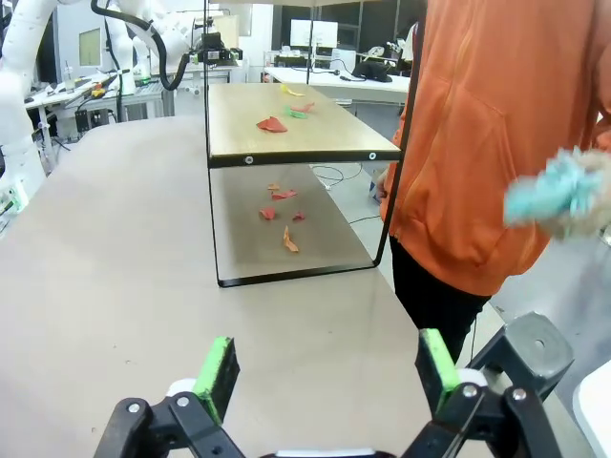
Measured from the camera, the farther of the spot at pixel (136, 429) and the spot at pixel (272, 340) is the spot at pixel (272, 340).
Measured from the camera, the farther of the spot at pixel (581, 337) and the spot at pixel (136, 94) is the spot at pixel (136, 94).
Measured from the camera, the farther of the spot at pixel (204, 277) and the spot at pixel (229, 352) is the spot at pixel (204, 277).
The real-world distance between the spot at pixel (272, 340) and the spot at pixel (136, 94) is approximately 2.223 meters.
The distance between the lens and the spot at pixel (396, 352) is 0.331 meters.
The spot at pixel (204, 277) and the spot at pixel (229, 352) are 0.300 meters apart.
